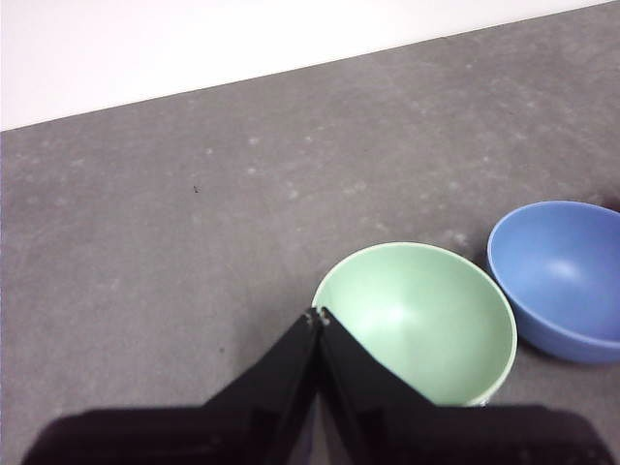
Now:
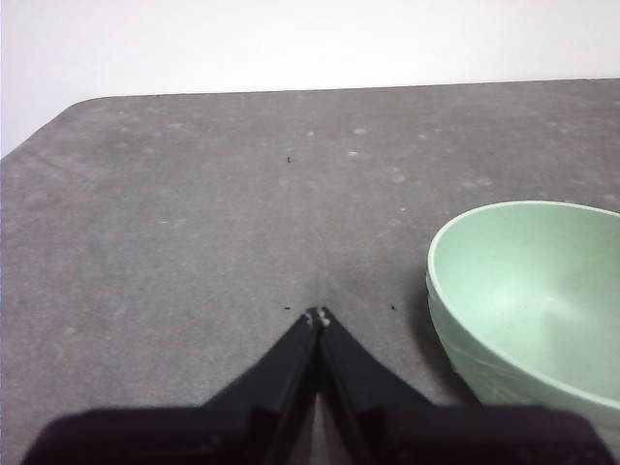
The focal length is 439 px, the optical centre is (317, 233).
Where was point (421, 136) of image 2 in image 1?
[307, 138]
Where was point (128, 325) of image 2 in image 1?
[103, 394]
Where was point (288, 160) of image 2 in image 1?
[195, 189]
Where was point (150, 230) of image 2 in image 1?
[92, 297]
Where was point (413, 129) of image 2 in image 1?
[299, 130]
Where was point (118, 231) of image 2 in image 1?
[64, 304]
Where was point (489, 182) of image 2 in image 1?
[364, 186]
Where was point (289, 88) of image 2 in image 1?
[178, 91]
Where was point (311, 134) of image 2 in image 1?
[210, 151]
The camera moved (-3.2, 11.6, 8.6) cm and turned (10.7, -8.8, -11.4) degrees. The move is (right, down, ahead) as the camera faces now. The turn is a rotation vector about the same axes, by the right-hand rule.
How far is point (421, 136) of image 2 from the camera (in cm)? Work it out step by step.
Match in image 1: (307, 138)
Lens distortion: small
With the camera's turn undone = (307, 138) rotated by (-10.7, 8.8, 11.4) degrees = (385, 227)
Parallax in y = 227 − 136 = 91 px
Pixels from centre = 227 − 233 = -6 px
Depth = (focal length × move down − pixels from centre × move ahead) ÷ parallax = (439 × 11.6 − (-6) × 8.6) ÷ 91 = (5092.4 − (-51.6)) ÷ 91 = 5144 ÷ 91 = 56.5 cm
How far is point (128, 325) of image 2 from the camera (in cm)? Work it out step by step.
Match in image 1: (103, 394)
Lens distortion: small
With the camera's turn undone = (103, 394) rotated by (-10.7, 8.8, 11.4) degrees = (133, 438)
Parallax in y = 438 − 325 = 113 px
Pixels from centre = 438 − 233 = 205 px
Depth = (focal length × move down − pixels from centre × move ahead) ÷ parallax = (439 × 11.6 − 205 × 8.6) ÷ 113 = (5092.4 − 1763) ÷ 113 = 3329.4 ÷ 113 = 29.5 cm
